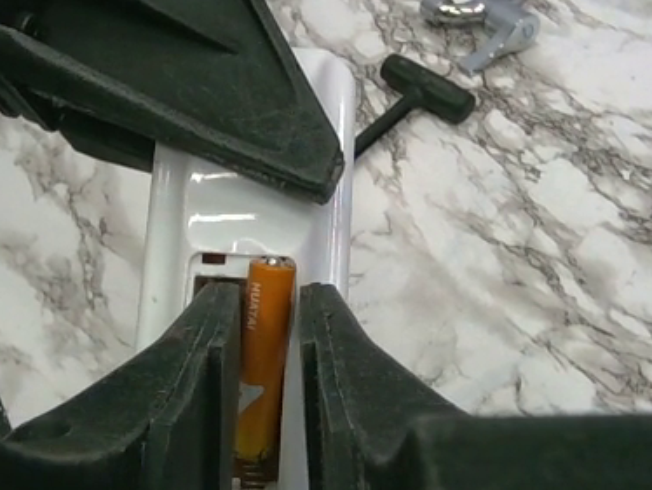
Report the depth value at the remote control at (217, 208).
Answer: 15.7 cm
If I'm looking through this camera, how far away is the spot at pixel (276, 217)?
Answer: 15.7 cm
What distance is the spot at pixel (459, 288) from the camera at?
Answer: 41.0 cm
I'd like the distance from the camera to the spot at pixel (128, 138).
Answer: 18.3 cm
